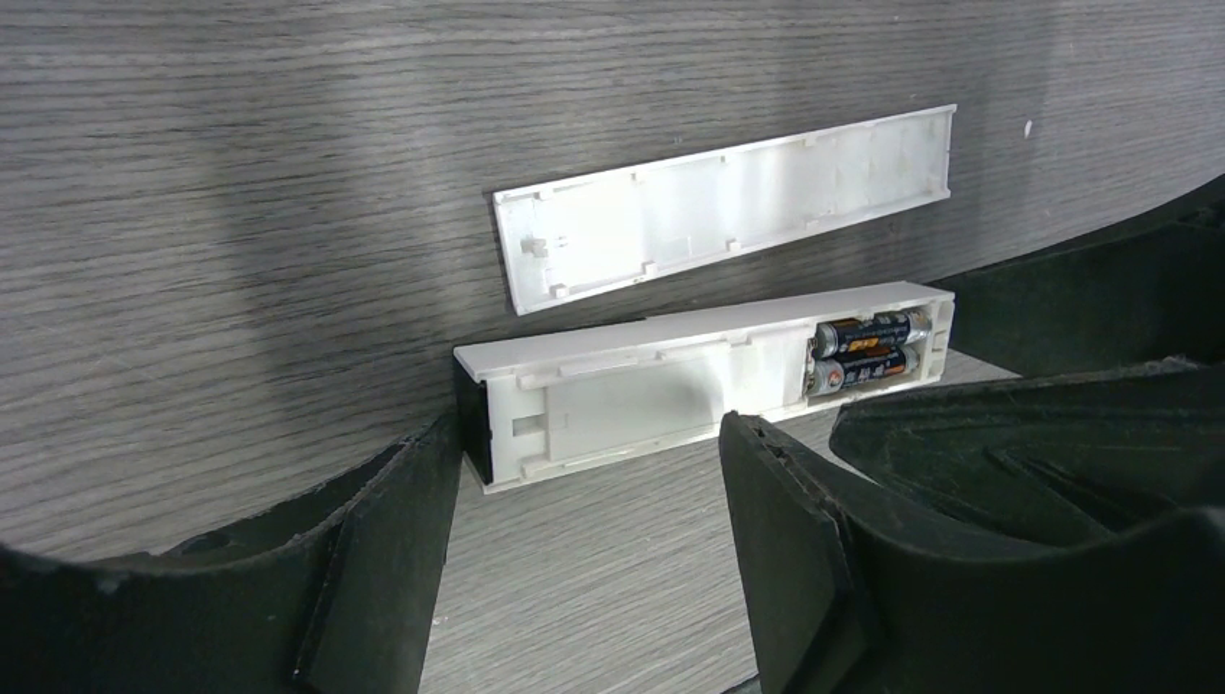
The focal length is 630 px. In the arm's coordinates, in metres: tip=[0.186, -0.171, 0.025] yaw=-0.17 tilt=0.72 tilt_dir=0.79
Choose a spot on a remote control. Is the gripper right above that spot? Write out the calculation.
Remote control: pixel (620, 391)
Spot straight below the gripper: (598, 425)
Error right in the image ≈ 0.003 m
Error up in the image ≈ 0.010 m
Image right, in the arm's axes = (cos(yaw), sin(yaw)) = (cos(-0.17), sin(-0.17)) = (0.986, -0.169)
Image up, in the arm's axes = (-sin(yaw), cos(yaw)) = (0.169, 0.986)
Move = error right × image right + error up × image up = 0.003 × (0.986, -0.169) + 0.010 × (0.169, 0.986) = (0.005, 0.009) m
New position = tip + move = (0.186, -0.171) + (0.005, 0.009) = (0.191, -0.162) m
Length of the move = √(0.005² + 0.009²) = 0.010 m
Lined up (within 0.02 m)? 0.010 < 0.02, so yes
